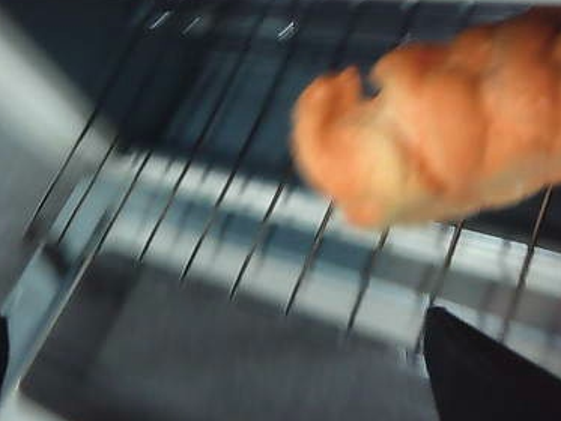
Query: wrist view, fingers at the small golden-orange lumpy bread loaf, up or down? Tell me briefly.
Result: Up.
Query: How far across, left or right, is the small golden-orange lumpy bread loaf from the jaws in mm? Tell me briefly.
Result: About 82mm right, I think.
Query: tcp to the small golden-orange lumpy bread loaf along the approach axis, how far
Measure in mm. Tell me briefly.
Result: Still 86mm.
